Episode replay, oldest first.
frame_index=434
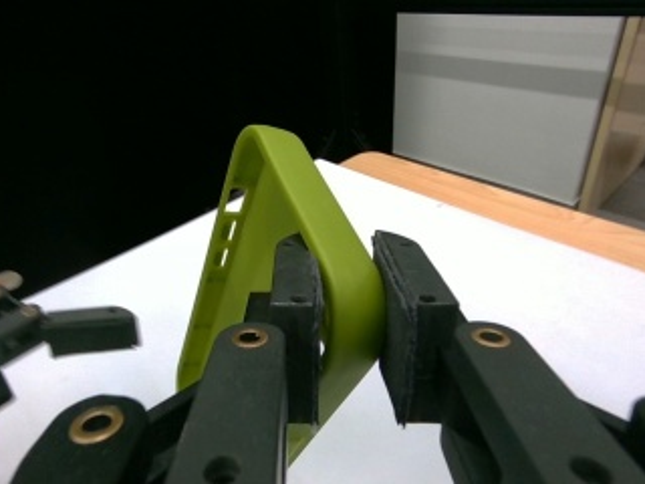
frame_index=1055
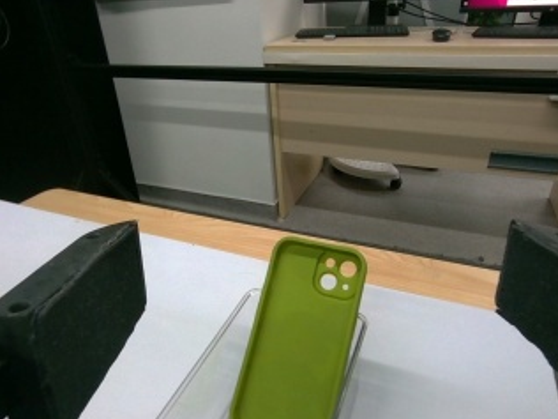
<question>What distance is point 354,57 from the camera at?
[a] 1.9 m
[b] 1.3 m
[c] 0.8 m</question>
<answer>b</answer>
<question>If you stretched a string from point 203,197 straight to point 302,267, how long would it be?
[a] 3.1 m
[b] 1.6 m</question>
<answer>b</answer>
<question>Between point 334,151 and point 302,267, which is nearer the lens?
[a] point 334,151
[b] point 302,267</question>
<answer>b</answer>
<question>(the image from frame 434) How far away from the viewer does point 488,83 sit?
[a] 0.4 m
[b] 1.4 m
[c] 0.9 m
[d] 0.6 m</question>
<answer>b</answer>
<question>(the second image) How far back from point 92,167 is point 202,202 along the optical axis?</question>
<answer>0.3 m</answer>
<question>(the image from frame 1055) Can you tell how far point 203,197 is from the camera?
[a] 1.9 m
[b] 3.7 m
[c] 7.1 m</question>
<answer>a</answer>
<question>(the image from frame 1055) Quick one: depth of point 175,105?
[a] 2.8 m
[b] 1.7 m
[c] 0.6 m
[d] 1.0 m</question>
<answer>b</answer>
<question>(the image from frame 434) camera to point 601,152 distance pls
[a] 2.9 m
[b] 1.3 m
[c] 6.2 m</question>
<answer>b</answer>
